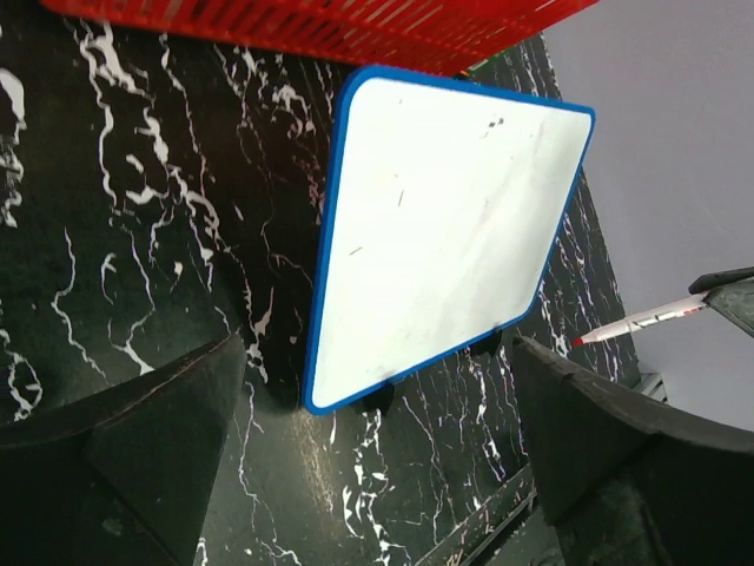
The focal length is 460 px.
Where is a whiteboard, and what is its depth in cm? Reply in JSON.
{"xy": [451, 173], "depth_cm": 29.1}
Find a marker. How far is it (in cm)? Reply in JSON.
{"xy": [689, 305], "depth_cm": 27.9}
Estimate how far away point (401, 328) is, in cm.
32.5
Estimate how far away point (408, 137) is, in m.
0.250
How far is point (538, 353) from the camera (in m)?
0.130
